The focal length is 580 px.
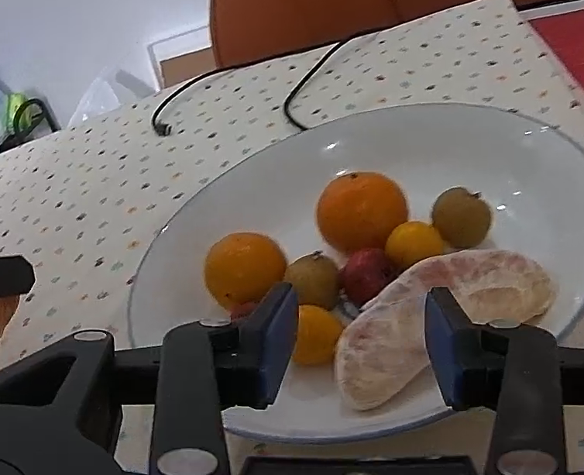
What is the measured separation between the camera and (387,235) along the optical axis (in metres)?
0.255

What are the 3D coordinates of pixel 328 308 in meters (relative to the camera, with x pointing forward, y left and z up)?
(0.240, -0.015, -0.030)

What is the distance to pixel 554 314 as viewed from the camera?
7.22 inches

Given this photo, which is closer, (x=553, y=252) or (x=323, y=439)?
(x=323, y=439)

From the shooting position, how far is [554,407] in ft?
0.225

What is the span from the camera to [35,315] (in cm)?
33.6

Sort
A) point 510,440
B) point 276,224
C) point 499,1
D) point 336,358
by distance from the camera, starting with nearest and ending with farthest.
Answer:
point 510,440 < point 336,358 < point 276,224 < point 499,1

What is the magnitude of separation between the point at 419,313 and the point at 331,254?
0.080 metres

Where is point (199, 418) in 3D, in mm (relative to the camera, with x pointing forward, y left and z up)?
(71, 12, -23)

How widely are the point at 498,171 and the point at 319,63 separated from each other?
0.282 meters

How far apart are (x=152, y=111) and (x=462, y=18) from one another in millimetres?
318

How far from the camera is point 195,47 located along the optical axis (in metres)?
1.745

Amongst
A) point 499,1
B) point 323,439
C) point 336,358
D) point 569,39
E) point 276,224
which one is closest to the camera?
point 323,439

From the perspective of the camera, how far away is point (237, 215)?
0.305 metres

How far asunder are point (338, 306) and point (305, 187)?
0.086 m

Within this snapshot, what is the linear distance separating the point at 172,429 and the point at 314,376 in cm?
16.0

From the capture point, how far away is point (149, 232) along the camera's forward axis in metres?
0.366

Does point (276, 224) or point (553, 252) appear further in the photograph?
point (276, 224)

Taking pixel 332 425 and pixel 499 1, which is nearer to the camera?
pixel 332 425

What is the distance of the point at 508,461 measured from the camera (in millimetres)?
59

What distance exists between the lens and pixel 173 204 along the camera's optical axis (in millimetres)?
386

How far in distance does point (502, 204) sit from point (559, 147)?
3.9 centimetres

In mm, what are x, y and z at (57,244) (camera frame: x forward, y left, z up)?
(402, 172, -9)
